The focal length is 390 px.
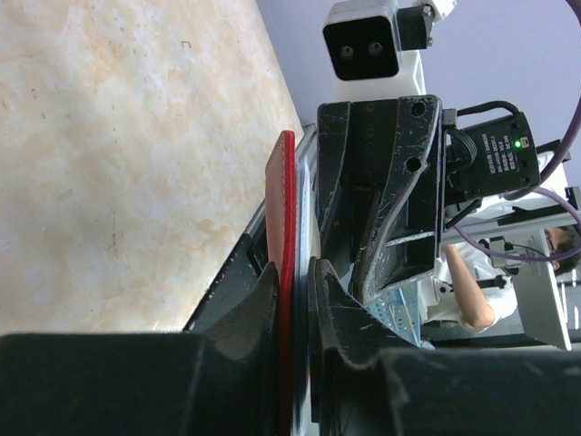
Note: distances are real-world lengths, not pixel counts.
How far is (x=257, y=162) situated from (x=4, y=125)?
0.311 meters

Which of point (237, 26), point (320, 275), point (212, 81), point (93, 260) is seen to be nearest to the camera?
point (320, 275)

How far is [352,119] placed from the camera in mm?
234

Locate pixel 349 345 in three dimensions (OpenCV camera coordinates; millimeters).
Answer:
(12, 25, 76)

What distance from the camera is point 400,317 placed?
0.818 m

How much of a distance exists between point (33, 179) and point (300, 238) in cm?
18.7

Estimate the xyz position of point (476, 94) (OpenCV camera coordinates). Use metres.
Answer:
(0.318, -0.212, 0.659)

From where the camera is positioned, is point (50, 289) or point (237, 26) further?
point (237, 26)

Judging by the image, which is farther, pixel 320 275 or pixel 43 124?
pixel 43 124

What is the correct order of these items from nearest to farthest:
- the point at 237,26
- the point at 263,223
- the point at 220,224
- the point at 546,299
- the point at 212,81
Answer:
the point at 220,224
the point at 212,81
the point at 263,223
the point at 237,26
the point at 546,299

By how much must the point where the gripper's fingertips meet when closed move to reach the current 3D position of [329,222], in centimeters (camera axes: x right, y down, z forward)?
(1.7, -1.7, 5.5)

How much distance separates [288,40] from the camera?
0.675 meters

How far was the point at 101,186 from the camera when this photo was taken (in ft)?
0.891

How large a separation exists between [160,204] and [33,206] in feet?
0.350

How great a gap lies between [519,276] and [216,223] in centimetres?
94.9

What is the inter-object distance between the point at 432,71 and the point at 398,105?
1.664 feet

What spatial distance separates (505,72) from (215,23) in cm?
46.8

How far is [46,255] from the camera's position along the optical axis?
0.745 feet

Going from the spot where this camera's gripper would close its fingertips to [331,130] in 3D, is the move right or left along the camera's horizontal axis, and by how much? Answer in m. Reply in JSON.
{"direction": "right", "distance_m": 0.021}

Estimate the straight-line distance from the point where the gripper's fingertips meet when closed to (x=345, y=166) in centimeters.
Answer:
9.6

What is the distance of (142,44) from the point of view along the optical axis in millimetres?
342

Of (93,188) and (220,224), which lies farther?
(220,224)

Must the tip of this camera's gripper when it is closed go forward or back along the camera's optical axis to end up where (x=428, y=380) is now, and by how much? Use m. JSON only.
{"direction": "back", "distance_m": 0.114}

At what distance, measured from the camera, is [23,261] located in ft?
0.703

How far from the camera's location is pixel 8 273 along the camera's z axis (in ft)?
0.676

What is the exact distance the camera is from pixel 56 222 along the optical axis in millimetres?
236

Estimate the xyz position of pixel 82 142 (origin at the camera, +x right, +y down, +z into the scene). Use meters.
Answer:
(-0.140, -0.051, 0.265)
